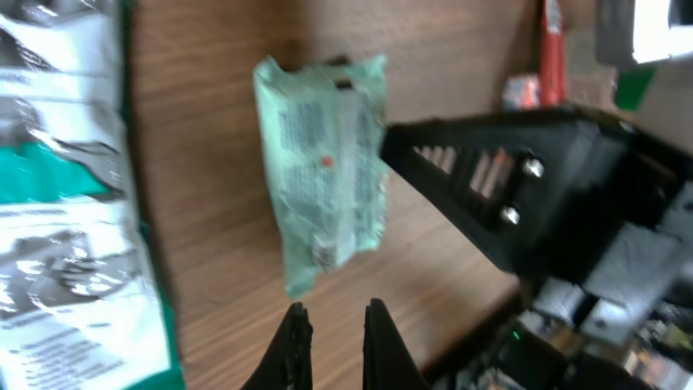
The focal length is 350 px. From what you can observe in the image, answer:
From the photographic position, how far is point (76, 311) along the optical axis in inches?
5.78

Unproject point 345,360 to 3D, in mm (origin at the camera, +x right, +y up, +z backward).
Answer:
(-1, -139, -297)

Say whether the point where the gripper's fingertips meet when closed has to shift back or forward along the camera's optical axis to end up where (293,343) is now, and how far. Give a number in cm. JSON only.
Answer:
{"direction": "back", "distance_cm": 2.4}

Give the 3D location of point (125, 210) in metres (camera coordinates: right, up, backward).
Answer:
(-0.091, -0.006, -0.143)

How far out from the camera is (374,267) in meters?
0.275

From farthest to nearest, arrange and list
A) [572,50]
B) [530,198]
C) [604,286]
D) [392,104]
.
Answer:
[572,50] → [392,104] → [530,198] → [604,286]

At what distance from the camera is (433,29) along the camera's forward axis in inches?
8.85

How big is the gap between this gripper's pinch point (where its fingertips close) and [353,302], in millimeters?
186

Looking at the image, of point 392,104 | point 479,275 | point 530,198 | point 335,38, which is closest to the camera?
point 530,198

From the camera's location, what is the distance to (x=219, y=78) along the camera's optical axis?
16.0 cm

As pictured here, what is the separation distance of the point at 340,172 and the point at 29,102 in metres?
0.123

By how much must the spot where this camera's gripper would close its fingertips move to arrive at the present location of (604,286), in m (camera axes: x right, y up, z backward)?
(0.083, 0.005, -0.015)

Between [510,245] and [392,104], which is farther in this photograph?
[392,104]

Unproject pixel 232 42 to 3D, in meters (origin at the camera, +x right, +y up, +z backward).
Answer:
(-0.052, 0.069, -0.158)

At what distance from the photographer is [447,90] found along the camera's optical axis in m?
0.253

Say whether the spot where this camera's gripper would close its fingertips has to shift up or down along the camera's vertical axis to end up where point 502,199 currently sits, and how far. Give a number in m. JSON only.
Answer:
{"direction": "up", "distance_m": 0.032}

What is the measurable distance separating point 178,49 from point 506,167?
14.4 centimetres

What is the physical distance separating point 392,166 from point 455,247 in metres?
0.203

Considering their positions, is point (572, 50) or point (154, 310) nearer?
point (154, 310)

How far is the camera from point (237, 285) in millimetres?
207

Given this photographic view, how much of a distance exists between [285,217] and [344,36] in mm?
103

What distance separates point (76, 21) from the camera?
116mm

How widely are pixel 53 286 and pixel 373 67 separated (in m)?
0.176

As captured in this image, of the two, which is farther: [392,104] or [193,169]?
[392,104]

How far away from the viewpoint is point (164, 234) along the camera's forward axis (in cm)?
17.1

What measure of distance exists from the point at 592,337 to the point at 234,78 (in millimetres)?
179

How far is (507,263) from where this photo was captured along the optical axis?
142 millimetres
